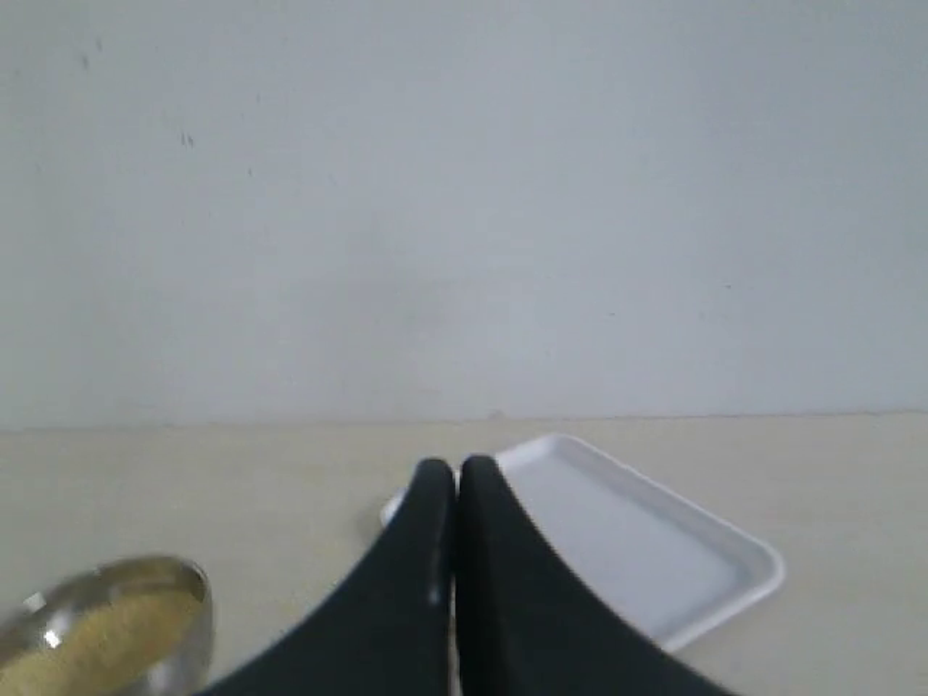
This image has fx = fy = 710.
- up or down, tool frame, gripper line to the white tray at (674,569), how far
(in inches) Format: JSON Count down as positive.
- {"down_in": 9.9}
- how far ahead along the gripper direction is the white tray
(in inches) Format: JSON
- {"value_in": 11.2}
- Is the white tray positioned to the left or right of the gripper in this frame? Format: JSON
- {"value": "right"}
